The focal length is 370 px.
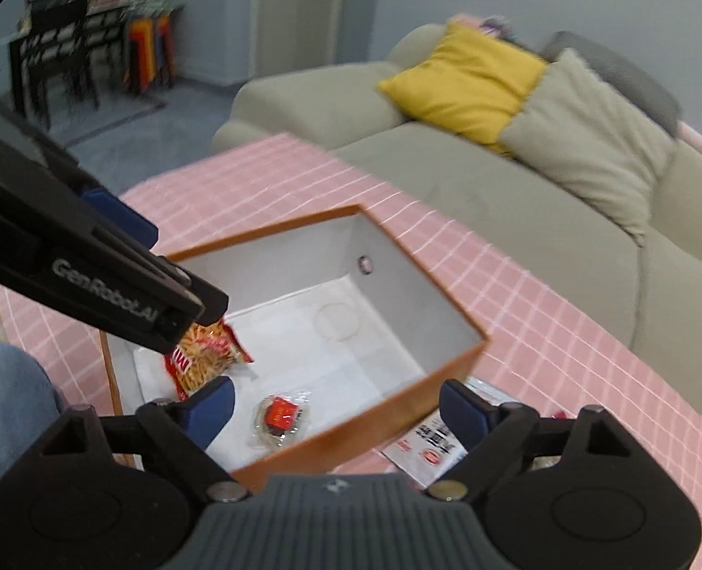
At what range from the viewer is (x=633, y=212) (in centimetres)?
71.3

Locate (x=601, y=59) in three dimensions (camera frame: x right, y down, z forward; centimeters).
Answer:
(76.5, -68.7, 79.6)

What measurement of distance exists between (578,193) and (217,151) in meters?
0.894

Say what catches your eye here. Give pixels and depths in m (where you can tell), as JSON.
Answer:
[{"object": "small clear-wrapped snack", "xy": [281, 420]}, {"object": "white packet", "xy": [439, 446], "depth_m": 0.321}]

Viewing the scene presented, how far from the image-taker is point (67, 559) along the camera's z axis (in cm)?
3.0

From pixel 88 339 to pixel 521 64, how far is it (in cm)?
116.6

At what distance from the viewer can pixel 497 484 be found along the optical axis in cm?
6.1

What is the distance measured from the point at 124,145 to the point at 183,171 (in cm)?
130.3

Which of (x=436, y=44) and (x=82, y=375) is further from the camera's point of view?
(x=436, y=44)

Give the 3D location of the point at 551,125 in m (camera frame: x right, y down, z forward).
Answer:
(0.491, -0.390, 0.766)

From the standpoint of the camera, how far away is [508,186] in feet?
2.426

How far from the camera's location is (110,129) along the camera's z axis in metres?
1.666

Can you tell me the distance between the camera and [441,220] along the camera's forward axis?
620mm

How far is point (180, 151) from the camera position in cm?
151.1

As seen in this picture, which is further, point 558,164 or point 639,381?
point 558,164

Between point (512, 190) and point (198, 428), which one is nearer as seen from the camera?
point (198, 428)

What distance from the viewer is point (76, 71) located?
5.959 feet

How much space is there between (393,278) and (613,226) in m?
0.658
